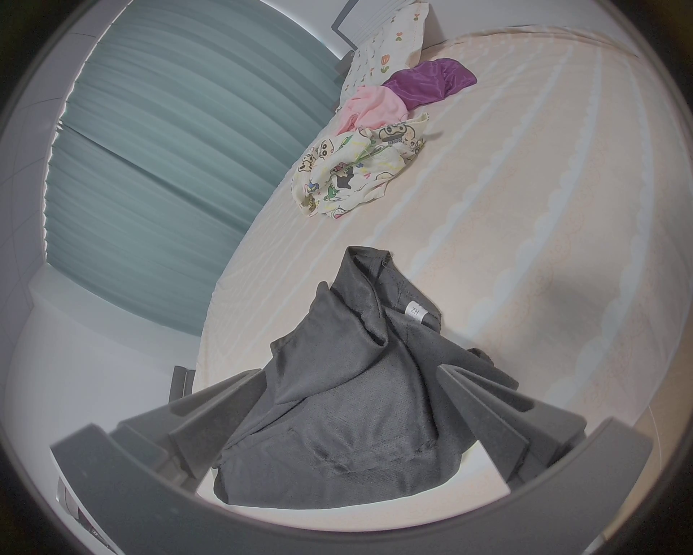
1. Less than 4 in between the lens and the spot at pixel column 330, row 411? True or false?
False
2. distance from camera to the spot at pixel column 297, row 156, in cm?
134.2 cm
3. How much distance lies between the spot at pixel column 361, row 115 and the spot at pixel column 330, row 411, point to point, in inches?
19.1 in
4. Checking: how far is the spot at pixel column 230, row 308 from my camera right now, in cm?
65.2 cm
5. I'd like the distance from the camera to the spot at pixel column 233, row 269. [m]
0.977 m
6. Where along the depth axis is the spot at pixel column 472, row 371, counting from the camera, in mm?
88 mm
